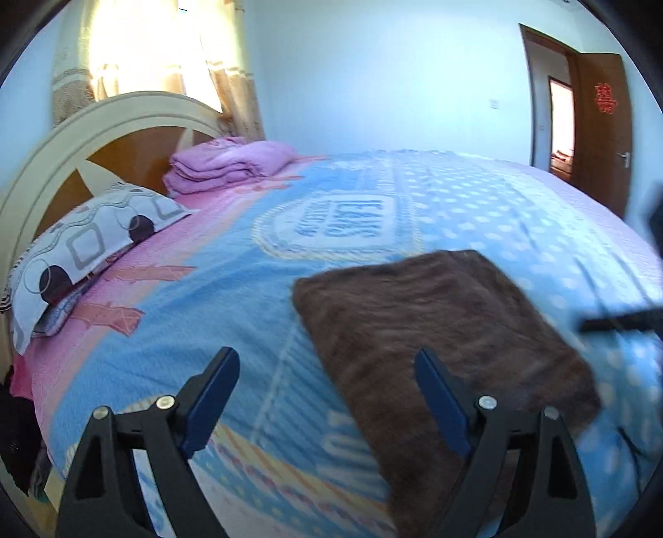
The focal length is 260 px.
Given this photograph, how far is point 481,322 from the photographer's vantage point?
18.2 centimetres

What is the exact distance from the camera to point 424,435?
0.114 metres

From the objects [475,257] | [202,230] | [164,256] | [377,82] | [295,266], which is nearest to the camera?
[475,257]

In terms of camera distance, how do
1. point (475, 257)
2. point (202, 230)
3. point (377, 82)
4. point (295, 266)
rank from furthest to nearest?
point (377, 82), point (202, 230), point (295, 266), point (475, 257)

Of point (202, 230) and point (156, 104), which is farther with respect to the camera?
point (156, 104)

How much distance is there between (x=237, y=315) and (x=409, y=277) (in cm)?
18.2

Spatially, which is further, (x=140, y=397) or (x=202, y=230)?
(x=202, y=230)

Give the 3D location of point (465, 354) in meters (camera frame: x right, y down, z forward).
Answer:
(0.105, 0.053, 0.162)

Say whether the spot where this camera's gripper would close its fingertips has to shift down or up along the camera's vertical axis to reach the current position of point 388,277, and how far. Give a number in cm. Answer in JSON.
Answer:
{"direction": "up", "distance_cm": 4.0}

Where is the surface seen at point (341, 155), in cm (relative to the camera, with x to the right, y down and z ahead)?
(9.0, -64.0, 115.8)

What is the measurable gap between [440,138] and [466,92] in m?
0.540

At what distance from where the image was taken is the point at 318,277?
254mm

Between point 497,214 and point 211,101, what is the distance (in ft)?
4.673

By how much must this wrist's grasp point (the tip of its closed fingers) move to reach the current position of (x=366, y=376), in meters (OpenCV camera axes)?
(0.028, 0.027, 0.027)

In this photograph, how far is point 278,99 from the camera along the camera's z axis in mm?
1843

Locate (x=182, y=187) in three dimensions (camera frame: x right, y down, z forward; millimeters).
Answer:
(-582, -393, 876)

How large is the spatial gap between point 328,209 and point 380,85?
1931 mm

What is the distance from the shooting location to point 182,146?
3.059 ft

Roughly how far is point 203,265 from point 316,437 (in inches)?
12.25

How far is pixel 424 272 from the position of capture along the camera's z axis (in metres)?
0.242

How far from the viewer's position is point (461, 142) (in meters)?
1.734

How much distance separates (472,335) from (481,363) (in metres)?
0.027

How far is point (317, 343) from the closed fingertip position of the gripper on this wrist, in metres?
0.074

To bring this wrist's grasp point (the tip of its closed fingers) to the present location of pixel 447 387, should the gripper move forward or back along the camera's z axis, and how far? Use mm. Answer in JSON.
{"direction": "back", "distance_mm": 53}

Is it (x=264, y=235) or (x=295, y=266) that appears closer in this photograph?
(x=295, y=266)

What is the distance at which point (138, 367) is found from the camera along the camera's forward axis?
201 millimetres

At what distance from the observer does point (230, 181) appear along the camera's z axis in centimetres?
85.7
